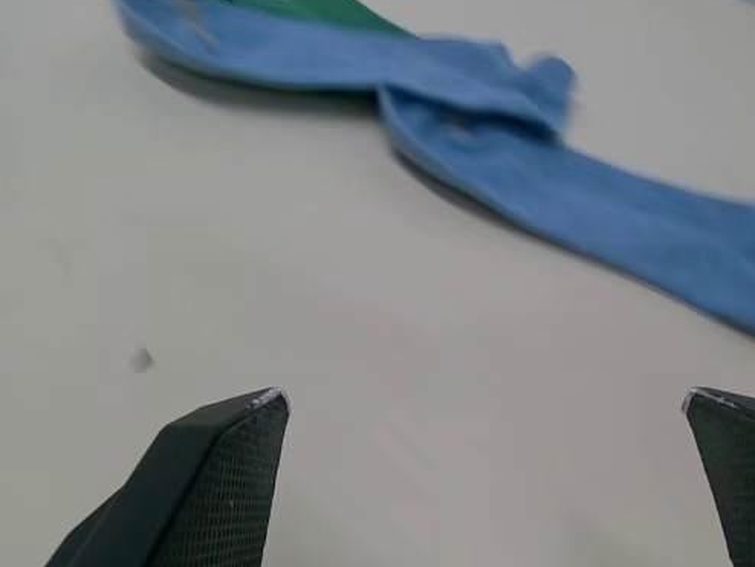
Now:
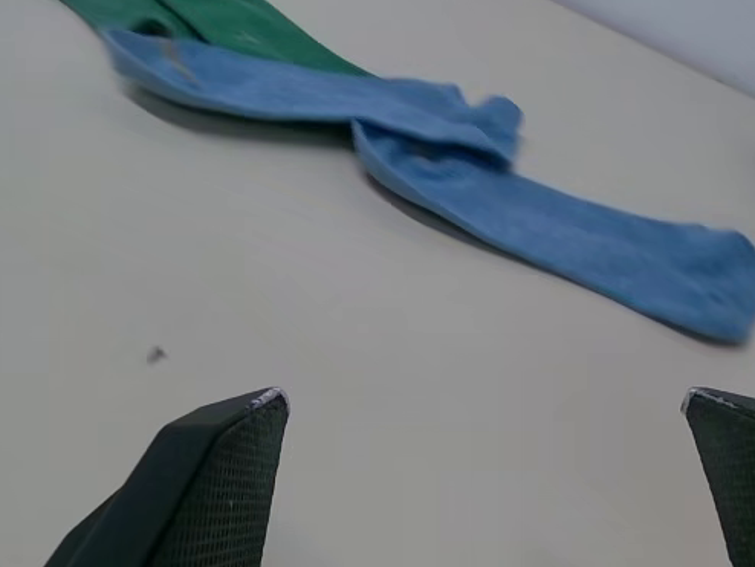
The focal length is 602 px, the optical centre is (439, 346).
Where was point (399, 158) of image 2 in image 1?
[432, 130]
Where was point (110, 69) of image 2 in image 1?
[126, 34]
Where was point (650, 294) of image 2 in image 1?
[713, 289]
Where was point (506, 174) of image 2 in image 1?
[554, 148]
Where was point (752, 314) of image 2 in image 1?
out of view
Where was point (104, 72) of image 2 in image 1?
[119, 38]
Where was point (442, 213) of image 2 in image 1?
[476, 194]
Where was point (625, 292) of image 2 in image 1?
[684, 287]
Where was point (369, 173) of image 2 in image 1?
[397, 148]
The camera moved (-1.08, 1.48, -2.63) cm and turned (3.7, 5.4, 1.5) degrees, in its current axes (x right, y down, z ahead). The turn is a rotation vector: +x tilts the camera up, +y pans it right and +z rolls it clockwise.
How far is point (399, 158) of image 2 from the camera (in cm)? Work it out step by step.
Match in image 1: (432, 130)
Lens distortion: small
Corrected for the turn = (432, 130) rotated by (-3.7, -5.4, -1.5) degrees = (371, 173)
Disparity in x = 371 - 399 = -28 px
Pixels from centre = 371 - 439 = -68 px
Depth = (focal length * move right - pixels from centre * move ahead) / disparity = (602 * (-1.08) - (-68) * (-2.63)) / (-28) = (-650.16 - 178.84) / (-28) = -829 / (-28) = 29.6 cm
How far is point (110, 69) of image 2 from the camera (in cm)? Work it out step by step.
Match in image 1: (126, 34)
Lens distortion: small
Corrected for the turn = (126, 34) rotated by (-3.7, -5.4, -1.5) degrees = (53, 75)
Disparity in x = 53 - 110 = -57 px
Pixels from centre = 53 - 439 = -386 px
Depth = (focal length * move right - pixels from centre * move ahead) / disparity = (602 * (-1.08) - (-386) * (-2.63)) / (-57) = (-650.16 - 1015.18) / (-57) = -1665.34 / (-57) = 29.2 cm
